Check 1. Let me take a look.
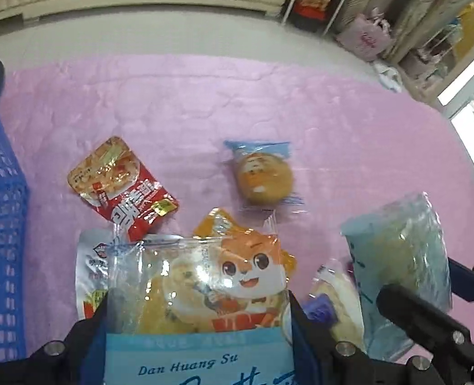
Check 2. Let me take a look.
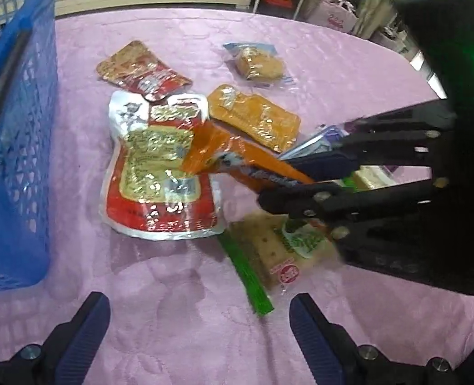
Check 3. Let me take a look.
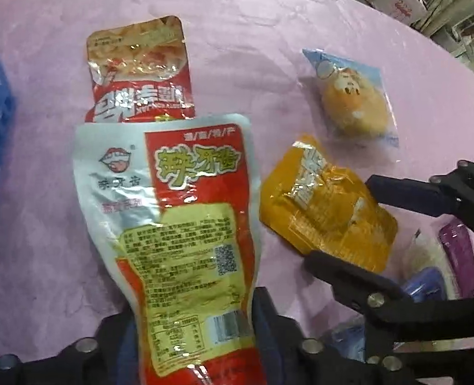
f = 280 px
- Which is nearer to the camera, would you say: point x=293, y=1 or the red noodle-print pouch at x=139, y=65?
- The red noodle-print pouch at x=139, y=65.
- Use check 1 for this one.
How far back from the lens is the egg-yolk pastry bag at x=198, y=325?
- Approx. 8.2cm.
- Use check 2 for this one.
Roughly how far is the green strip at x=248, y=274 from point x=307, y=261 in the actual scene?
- Approx. 4.0cm.
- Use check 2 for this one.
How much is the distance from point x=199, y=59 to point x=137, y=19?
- Approx. 13.8cm.
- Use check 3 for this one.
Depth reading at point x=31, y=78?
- Approx. 12.9cm.
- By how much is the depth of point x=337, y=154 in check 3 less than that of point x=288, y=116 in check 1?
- 16.6cm.
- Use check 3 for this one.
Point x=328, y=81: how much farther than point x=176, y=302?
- Approx. 6.0cm.
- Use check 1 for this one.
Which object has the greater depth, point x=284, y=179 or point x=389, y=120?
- Point x=389, y=120.
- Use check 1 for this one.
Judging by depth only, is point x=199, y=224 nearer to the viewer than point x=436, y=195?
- Yes.
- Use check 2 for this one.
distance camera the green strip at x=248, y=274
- Approx. 16.8cm.
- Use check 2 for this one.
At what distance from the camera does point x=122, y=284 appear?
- Approx. 14.7cm.
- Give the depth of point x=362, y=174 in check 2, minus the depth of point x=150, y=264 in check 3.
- 13.9cm.
